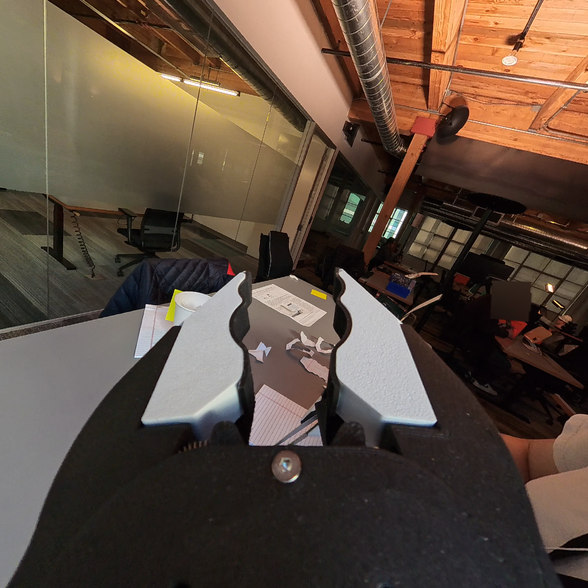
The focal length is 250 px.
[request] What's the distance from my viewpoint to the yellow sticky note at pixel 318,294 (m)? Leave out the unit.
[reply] 1.22
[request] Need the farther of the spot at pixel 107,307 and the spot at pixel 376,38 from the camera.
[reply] spot at pixel 376,38
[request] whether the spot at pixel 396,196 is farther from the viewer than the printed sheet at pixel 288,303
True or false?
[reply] True
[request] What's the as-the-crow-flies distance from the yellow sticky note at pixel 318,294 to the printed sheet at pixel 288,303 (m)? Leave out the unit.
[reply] 0.28
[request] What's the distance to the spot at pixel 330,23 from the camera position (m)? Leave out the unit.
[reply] 2.58
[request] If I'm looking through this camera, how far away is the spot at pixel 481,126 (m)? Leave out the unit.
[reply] 3.37
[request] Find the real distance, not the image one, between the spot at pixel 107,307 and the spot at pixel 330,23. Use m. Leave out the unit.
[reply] 3.49
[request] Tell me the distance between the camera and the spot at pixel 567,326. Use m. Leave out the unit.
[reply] 4.92
